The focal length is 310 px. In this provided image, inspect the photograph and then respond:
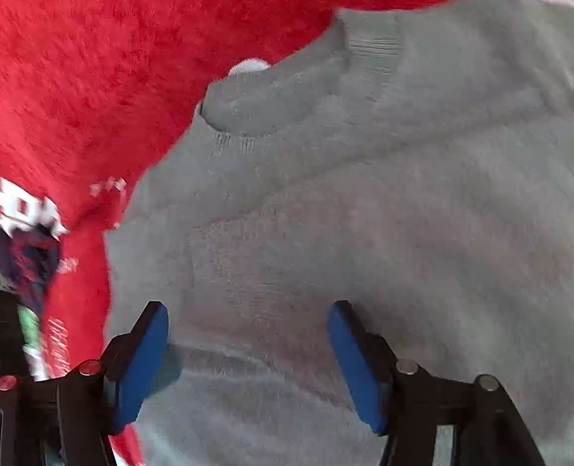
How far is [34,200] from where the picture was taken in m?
0.370

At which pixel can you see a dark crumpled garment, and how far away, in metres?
(27, 258), 0.489 metres

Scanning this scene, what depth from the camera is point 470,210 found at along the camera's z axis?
10.7 centimetres

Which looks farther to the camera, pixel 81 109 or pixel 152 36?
pixel 81 109

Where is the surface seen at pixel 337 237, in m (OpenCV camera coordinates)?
(0.024, 0.002, 0.145)

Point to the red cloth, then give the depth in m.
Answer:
[106,16], 0.108 m

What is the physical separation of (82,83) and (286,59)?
134 millimetres

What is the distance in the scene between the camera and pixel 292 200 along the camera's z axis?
0.162m

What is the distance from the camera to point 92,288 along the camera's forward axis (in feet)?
1.329

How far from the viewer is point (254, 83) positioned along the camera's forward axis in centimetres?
16.6

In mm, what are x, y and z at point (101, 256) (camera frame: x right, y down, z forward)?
(-281, 38, 402)

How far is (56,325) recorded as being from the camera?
507mm

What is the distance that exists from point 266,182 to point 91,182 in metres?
0.236

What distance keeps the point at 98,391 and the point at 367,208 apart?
0.412 feet

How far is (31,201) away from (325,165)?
492mm

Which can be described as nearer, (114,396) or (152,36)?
(114,396)

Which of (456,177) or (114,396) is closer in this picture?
(114,396)

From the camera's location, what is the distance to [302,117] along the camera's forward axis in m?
0.162

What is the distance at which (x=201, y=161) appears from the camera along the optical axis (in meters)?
0.206
